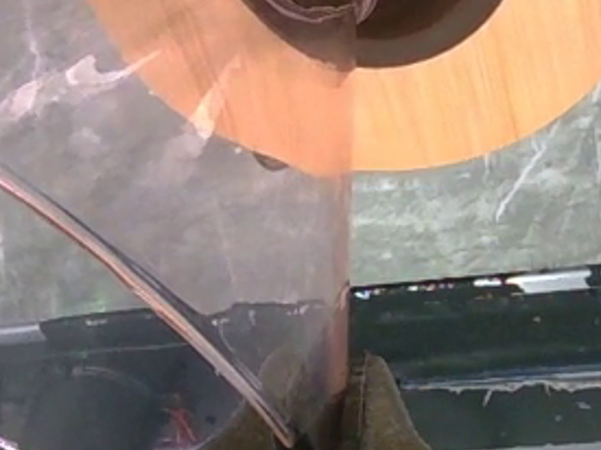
<question>Ranking point column 495, row 306 and point column 514, row 73 by distance from the camera, which comes out farther? Answer in a sentence.</question>
<answer>From the camera's viewpoint, the farther of point column 495, row 306 and point column 514, row 73 is point column 495, row 306.</answer>
<question>Determine whether point column 457, row 136 is positioned at a distance of less than 9cm from the camera. Write 1 for yes and 0 for no.</question>
<answer>0</answer>
<question>Is it point column 501, row 289 or point column 464, row 95 that's closer to the camera? Answer in a sentence.</question>
<answer>Looking at point column 501, row 289 and point column 464, row 95, the camera sits closer to point column 464, row 95.</answer>
